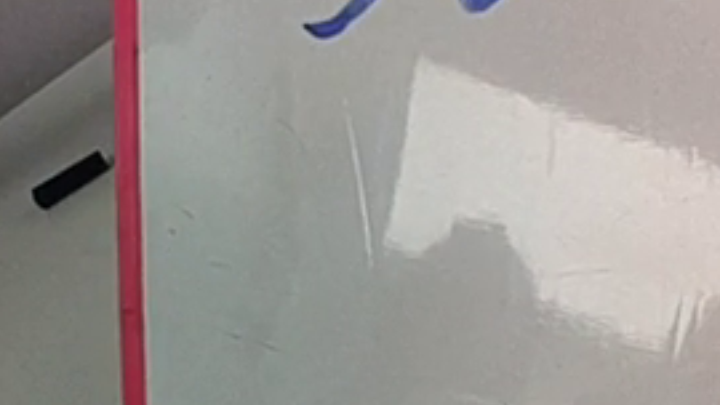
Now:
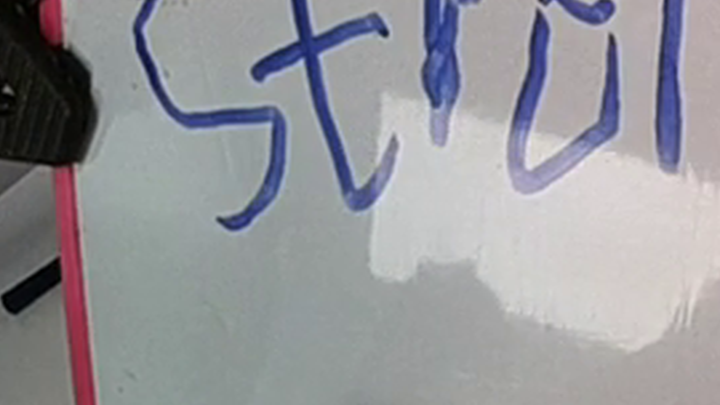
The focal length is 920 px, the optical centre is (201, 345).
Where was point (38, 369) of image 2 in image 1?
[67, 266]
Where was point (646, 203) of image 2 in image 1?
out of view
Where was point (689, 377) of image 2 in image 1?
out of view
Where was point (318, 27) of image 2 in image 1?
out of view
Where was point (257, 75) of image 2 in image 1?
out of view
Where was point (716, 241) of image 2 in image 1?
out of view
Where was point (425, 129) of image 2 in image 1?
out of view
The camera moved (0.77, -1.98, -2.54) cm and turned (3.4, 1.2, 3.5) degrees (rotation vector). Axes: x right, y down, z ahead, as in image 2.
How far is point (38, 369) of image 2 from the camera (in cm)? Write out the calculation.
Same point in image 1: (67, 266)
Lens distortion: small
Corrected for the turn = (67, 266) rotated by (-3.4, -1.2, -3.5) degrees = (45, 329)
Disparity in y = 329 - 369 = -40 px
Pixels from centre = 329 - 345 = -16 px
Depth = (focal length * move down - pixels from centre * move ahead) / disparity = (920 * (-1.98) - (-16) * (-2.54)) / (-40) = (-1821.6 - 40.64) / (-40) = -1862.24 / (-40) = 46.6 cm
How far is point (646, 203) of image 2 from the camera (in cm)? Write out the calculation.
Same point in image 1: out of view, so can't triangulate
Depth by eye: about 12.0 cm
